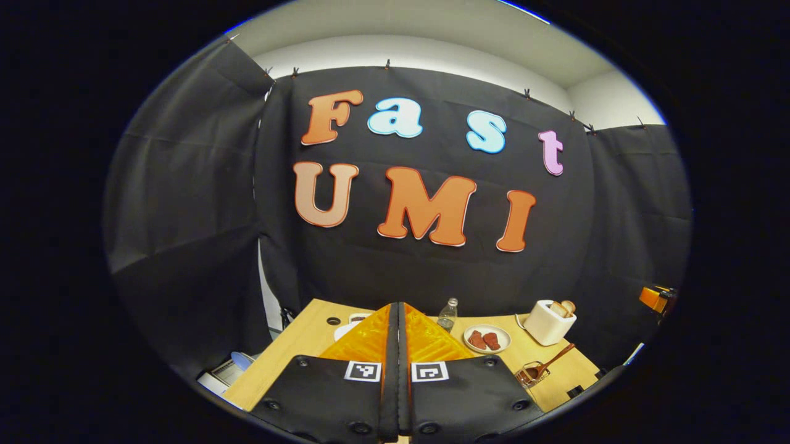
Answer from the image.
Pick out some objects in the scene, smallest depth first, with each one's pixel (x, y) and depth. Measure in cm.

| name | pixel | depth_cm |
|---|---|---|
| white plate | [504, 340] | 55.9 |
| clear glass bottle | [447, 316] | 56.7 |
| pink letter | [551, 145] | 69.4 |
| blue letter | [488, 129] | 70.7 |
| blue letter | [400, 116] | 72.7 |
| orange letter | [326, 108] | 73.7 |
| orange letter | [521, 201] | 74.0 |
| orange letter | [409, 196] | 76.4 |
| orange letter | [307, 173] | 80.5 |

